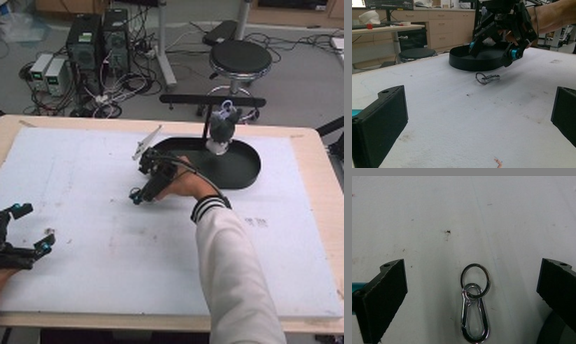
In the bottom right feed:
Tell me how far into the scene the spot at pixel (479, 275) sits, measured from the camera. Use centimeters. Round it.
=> Its depth is about 15 cm.
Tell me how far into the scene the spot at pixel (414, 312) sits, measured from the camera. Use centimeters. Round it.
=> Its depth is about 14 cm.
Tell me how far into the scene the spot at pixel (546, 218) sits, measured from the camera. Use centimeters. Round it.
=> Its depth is about 17 cm.
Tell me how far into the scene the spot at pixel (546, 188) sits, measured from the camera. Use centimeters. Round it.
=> Its depth is about 18 cm.
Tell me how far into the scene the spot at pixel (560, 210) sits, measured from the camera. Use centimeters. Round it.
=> Its depth is about 17 cm.
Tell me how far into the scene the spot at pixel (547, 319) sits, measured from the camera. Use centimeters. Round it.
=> Its depth is about 13 cm.
